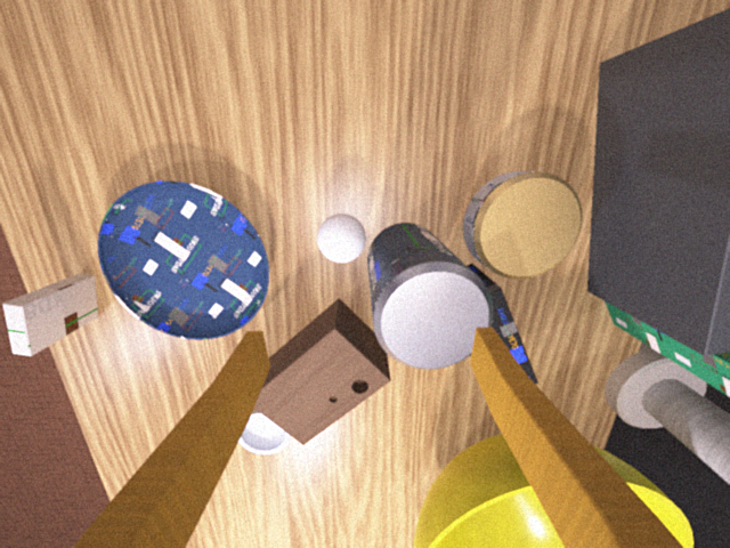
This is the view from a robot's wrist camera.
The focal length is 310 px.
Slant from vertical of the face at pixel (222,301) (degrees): 90
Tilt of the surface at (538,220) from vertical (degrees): 90
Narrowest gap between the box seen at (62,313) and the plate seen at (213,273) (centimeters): 2.5
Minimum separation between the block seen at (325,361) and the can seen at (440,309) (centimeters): 3.7
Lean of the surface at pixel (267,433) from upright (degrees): 90
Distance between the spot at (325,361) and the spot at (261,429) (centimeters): 16.0
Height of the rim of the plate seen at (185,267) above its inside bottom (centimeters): 1.4
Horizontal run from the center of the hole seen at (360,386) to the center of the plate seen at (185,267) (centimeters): 17.3
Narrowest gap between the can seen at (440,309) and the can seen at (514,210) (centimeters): 2.2
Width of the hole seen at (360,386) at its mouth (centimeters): 1.4
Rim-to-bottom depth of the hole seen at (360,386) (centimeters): 1.4
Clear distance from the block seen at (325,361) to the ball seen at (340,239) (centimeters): 4.3
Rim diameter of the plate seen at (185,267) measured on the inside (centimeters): 13.6
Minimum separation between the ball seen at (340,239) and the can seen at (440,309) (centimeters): 0.6
